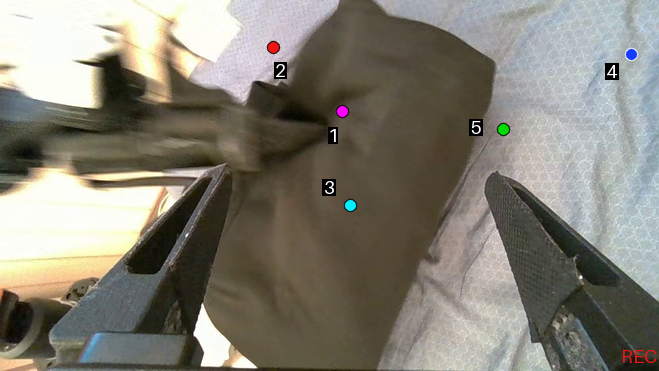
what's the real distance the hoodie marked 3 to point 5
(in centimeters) 15.6 centimeters
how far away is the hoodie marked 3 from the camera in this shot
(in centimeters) 26.1 centimeters
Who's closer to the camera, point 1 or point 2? point 1
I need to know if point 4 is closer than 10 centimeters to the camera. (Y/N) N
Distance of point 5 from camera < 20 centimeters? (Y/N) N
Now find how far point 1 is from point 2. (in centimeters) 21.7 centimeters
